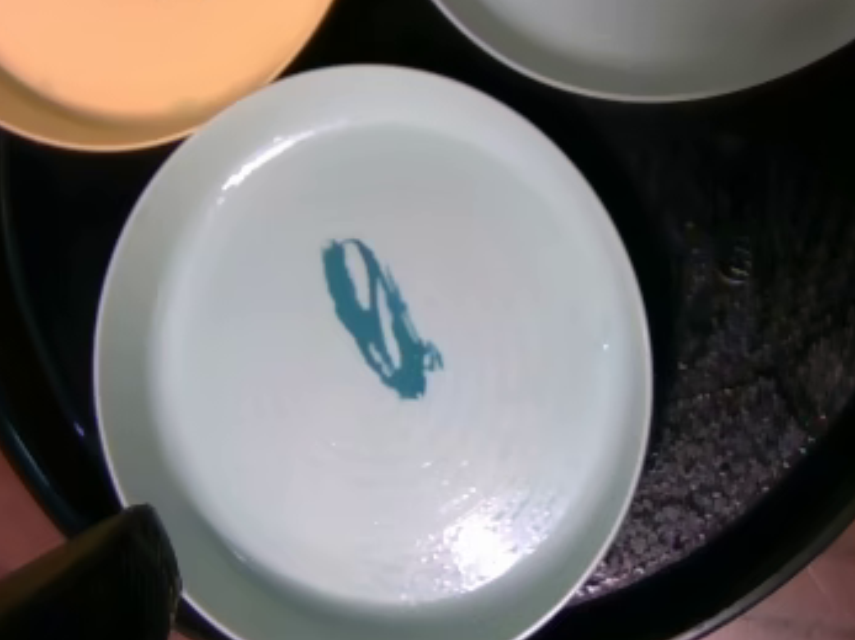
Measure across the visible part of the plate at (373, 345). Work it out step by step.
Real span ≈ 18.9 cm
Edges: (210, 125), (542, 622)
Apparent span = √((542 - 210)² + (622 - 125)²) = 598 px
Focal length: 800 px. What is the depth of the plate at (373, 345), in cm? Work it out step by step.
Depth = focal length × real span / apparent span = 800 × 18.9 / 598 = 25.3 cm
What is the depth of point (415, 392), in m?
0.259
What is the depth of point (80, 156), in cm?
30.4
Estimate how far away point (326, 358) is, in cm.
26.8
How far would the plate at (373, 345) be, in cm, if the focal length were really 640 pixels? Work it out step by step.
Depth = focal length × real span / apparent span = 640 × 18.9 / 598 = 20.2 cm
